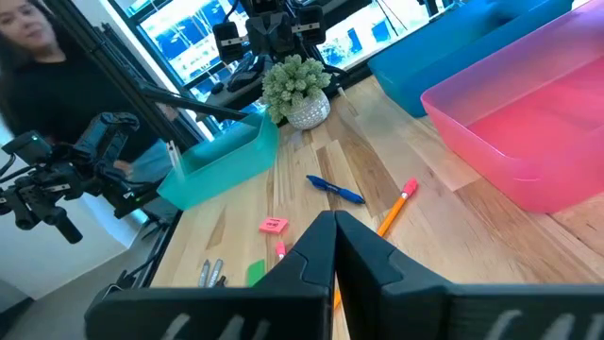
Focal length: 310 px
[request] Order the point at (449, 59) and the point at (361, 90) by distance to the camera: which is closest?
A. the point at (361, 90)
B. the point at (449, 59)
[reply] B
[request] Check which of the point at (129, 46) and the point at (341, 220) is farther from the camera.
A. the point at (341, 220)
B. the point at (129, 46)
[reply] B
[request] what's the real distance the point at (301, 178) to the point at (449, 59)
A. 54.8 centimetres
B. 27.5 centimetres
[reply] B
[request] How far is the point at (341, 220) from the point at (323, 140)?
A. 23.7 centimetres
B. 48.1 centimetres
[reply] B
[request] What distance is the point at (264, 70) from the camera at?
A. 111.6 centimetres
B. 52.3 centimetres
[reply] A
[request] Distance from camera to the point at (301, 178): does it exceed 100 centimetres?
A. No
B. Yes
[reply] A
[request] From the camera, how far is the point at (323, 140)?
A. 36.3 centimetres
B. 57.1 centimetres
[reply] B
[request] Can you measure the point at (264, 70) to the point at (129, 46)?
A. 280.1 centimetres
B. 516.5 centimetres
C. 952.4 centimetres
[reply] A
